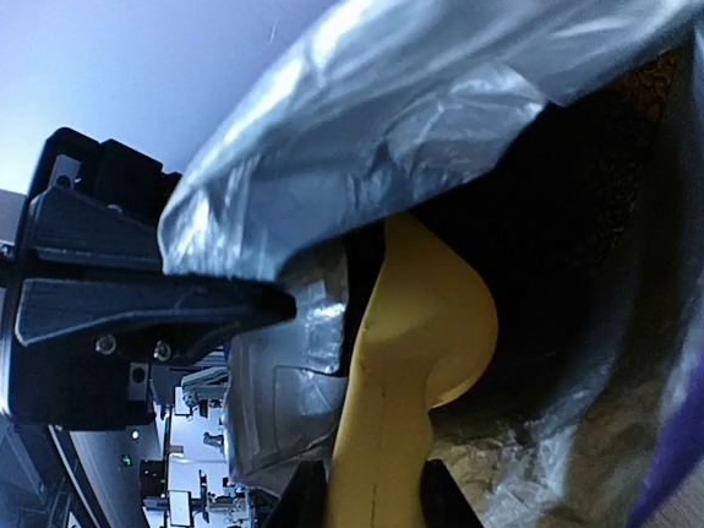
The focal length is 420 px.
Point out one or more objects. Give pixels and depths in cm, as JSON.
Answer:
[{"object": "yellow scoop", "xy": [415, 320], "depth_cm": 11.9}]

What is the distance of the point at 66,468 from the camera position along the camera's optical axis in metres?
3.382

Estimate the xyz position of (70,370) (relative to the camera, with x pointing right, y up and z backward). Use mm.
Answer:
(-87, -33, -105)

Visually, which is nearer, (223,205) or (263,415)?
(223,205)

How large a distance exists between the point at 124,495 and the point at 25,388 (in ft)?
18.542

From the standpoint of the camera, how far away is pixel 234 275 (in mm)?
77

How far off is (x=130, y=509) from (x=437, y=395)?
590.5 centimetres

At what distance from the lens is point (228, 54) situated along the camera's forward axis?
49.4 centimetres

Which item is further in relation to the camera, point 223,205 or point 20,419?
point 20,419

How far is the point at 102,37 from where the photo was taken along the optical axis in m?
0.432

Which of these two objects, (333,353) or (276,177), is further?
(333,353)

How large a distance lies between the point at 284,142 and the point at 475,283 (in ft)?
0.302

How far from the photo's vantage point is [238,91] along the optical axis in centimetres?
52.2

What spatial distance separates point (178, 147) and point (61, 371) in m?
0.503

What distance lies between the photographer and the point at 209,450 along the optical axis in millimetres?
3373

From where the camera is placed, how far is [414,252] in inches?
5.27

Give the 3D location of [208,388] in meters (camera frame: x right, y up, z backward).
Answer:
(-0.469, -0.408, -1.266)

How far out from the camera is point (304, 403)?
140 millimetres
